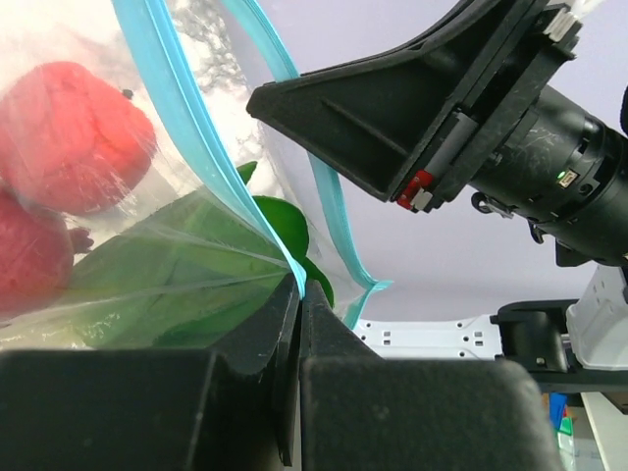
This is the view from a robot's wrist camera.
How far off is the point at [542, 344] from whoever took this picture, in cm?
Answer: 40.8 centimeters
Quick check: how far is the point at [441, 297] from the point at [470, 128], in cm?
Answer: 69.3 centimeters
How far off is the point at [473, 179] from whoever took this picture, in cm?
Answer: 18.1 centimeters
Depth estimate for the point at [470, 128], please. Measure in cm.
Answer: 15.9 centimeters
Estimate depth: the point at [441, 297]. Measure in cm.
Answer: 80.2 centimeters
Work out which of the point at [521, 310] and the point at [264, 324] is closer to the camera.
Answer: The point at [264, 324]
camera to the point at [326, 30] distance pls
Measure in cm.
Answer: 59.9 centimeters
